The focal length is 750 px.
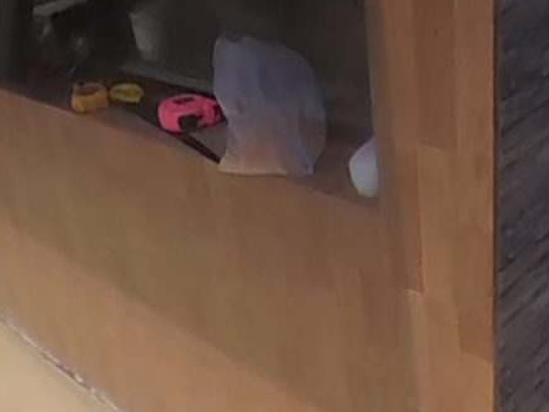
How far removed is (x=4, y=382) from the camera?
2.286 metres

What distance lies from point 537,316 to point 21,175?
49.05 inches

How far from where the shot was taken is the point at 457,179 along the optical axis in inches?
30.48

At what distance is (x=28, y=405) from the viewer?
7.126ft

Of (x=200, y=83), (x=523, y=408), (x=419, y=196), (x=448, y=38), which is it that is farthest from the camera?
(x=200, y=83)

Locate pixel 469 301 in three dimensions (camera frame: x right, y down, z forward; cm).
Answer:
(22.2, 10.9, 85.6)

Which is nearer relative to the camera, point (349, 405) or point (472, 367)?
point (472, 367)

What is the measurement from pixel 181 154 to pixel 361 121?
0.287 meters

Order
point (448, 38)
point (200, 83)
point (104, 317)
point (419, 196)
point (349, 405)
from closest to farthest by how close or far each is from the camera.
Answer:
point (448, 38)
point (419, 196)
point (349, 405)
point (200, 83)
point (104, 317)

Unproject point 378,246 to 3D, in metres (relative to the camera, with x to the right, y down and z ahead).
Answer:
(0.129, 0.050, 0.933)

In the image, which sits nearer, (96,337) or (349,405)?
(349,405)

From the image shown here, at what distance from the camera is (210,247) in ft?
4.058

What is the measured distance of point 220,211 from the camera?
1171mm

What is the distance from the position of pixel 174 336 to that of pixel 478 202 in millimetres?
811

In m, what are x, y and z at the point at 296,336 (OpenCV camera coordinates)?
(0.033, 0.200, 1.150)

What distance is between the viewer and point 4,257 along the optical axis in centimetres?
197.3

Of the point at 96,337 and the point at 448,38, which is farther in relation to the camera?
the point at 96,337

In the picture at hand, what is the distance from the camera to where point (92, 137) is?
137.7 centimetres

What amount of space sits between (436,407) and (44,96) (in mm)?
888

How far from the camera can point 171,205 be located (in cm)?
127.4

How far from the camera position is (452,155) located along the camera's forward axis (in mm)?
770

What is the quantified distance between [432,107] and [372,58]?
8.2 cm

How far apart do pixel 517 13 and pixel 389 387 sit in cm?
55.0
